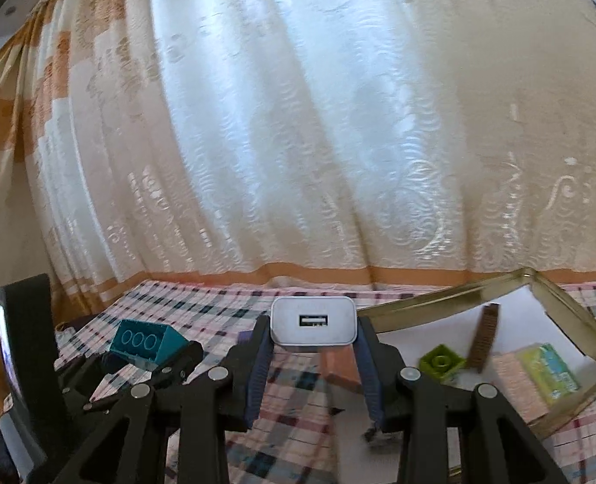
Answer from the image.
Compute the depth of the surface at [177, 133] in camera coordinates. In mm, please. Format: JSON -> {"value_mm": 402}
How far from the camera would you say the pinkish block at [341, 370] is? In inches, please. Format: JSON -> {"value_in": 7.7}
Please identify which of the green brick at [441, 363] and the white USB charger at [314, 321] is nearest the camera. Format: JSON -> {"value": "white USB charger"}
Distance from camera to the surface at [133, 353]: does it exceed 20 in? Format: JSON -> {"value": false}
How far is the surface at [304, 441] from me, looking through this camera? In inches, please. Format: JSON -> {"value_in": 7.5}
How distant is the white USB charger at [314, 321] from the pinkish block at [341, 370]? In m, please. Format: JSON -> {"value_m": 0.113}
